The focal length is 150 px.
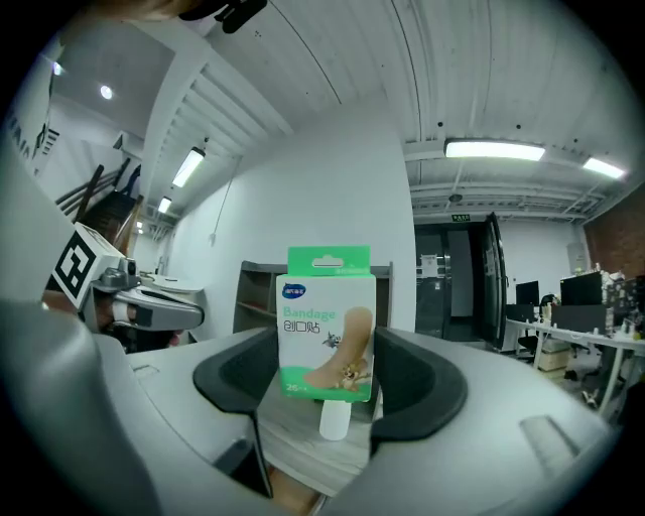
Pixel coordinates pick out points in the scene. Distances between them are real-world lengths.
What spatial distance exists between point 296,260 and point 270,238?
3.283 feet

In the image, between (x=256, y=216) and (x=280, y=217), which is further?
(x=256, y=216)

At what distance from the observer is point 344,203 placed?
2.638 ft

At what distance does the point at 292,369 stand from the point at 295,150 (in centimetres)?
148.3

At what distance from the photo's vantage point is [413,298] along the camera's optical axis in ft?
1.782

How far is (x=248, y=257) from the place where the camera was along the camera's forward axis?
3.640ft

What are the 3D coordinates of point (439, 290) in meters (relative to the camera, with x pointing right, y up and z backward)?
(2.255, -0.709, -2.518)

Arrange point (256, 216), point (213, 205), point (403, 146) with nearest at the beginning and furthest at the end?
1. point (256, 216)
2. point (403, 146)
3. point (213, 205)

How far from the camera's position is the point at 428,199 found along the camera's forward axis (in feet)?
7.519

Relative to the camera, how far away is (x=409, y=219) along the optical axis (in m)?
0.621

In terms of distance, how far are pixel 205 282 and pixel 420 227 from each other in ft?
12.681

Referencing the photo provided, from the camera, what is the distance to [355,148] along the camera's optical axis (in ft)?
2.829

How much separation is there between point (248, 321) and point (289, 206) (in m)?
0.834

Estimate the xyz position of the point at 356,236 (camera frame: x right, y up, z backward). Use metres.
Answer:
(0.154, 0.089, -0.727)

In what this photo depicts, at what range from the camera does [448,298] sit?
7.890 ft

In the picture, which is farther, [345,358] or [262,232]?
[262,232]

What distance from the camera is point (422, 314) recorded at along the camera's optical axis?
255.6 cm

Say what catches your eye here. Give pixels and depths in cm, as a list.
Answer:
- box (328, 324): 9.2 cm
